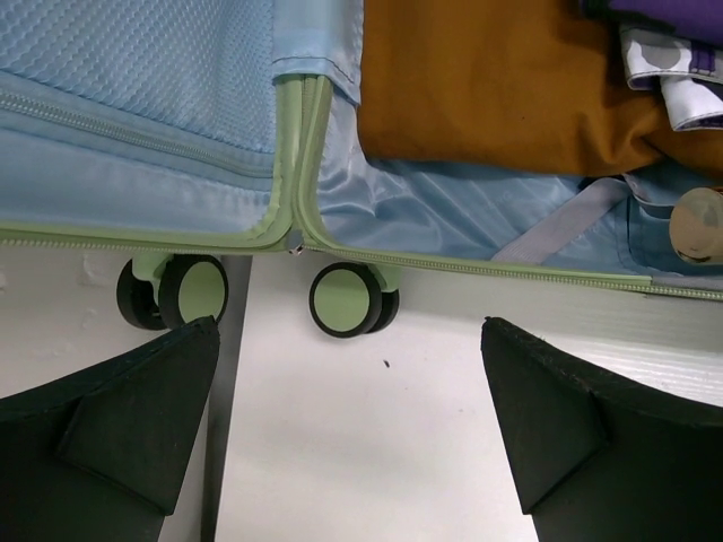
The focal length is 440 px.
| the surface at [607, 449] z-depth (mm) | 73 |
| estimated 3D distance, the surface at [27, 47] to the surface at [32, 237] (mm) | 70 |
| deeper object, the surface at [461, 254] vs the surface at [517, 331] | surface at [461, 254] |
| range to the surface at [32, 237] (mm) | 138 |
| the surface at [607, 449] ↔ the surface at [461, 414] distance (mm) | 276 |
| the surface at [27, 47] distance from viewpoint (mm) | 153 |
